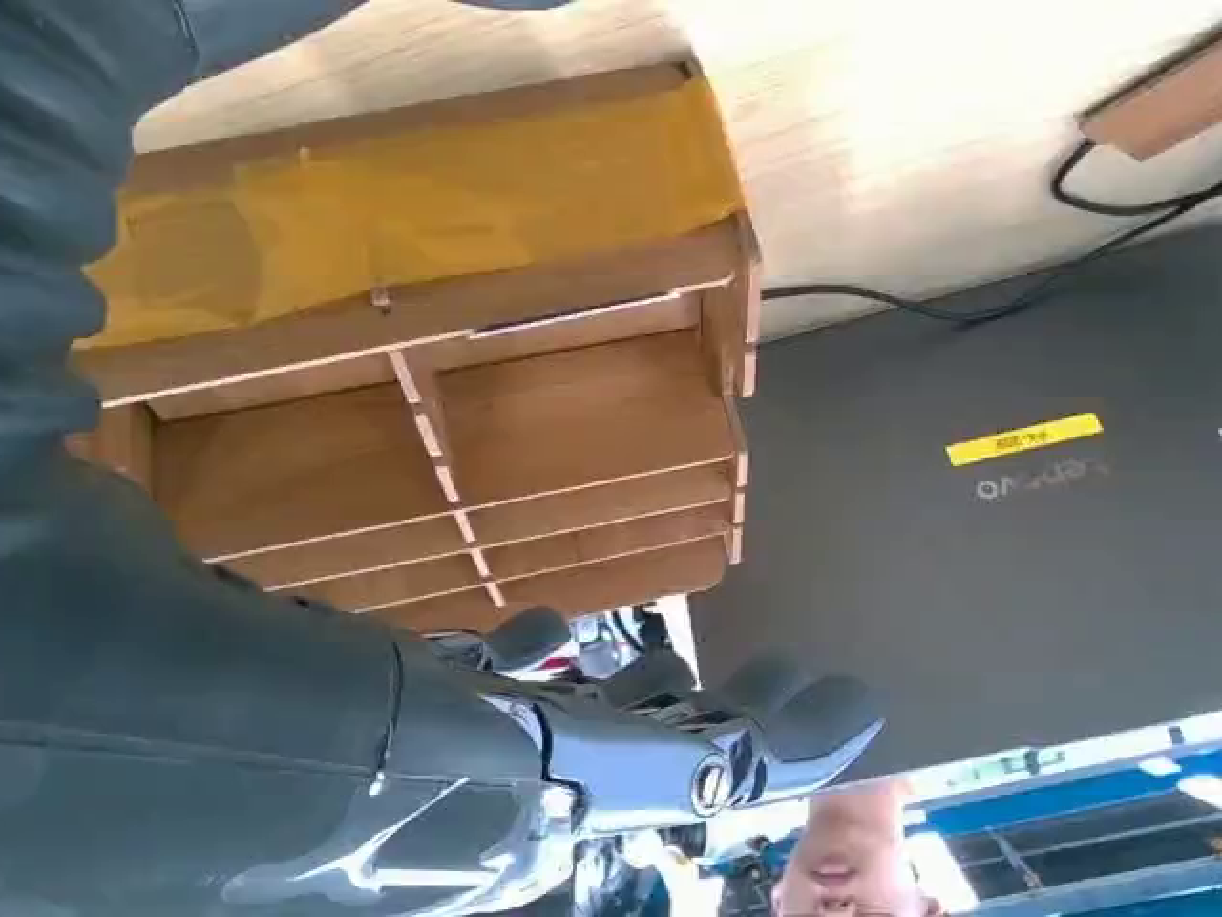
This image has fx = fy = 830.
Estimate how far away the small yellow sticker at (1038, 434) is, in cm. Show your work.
Real size ≈ 7.7 cm
Edge pixels: (950, 456), (1098, 421)
Size in pixels = √((1098 - 950)² + (456 - 421)²) = 152 px
Depth = focal length · real size / size in pixels = 830 · 7.7 / 152 = 42.0 cm
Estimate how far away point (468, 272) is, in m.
0.239
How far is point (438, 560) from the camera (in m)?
0.332
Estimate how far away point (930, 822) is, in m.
5.492
